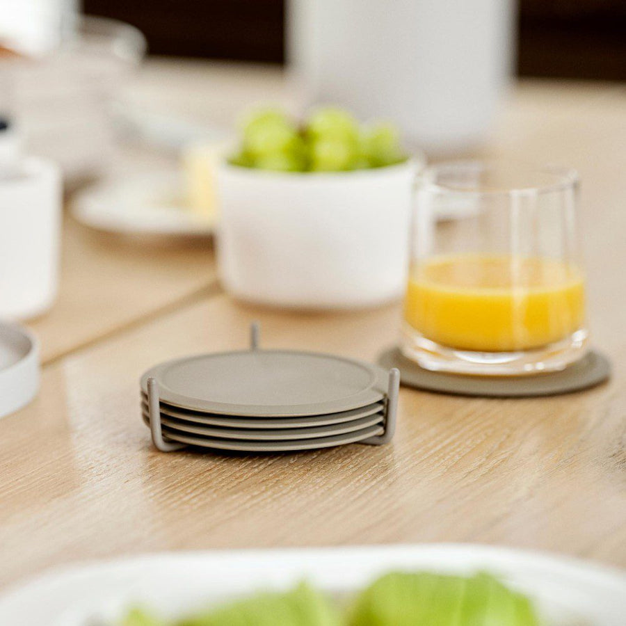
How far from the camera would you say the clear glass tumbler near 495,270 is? approx. 78.8 cm
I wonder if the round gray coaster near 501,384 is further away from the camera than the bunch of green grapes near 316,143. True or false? false
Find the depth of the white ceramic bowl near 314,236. approx. 88.5 cm
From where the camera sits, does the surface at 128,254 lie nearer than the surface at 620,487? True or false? false
